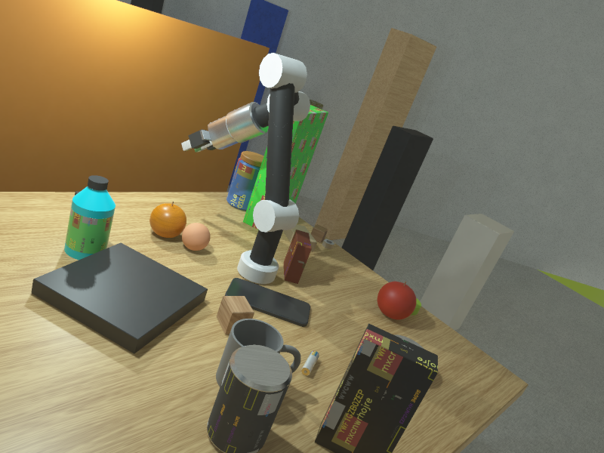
What is the depth value of the block at (233, 311)?

Depth: 72.3 cm.

What is the depth value of the ball at (195, 236)?

Depth: 90.6 cm.

What is the depth value of the box at (121, 294)?

Depth: 69.5 cm.

What is the depth value of pixel (252, 156)?

Depth: 117.4 cm.

What is the depth value of pixel (264, 72)?

Depth: 83.9 cm.

What is the depth value of pixel (236, 422)?

Depth: 52.0 cm.

Work out how far pixel (320, 270) is from the camera's viewpoint.

It's roughly 104.8 cm from the lens.

What's the camera depth reading for pixel (244, 288)?

85.9 cm.

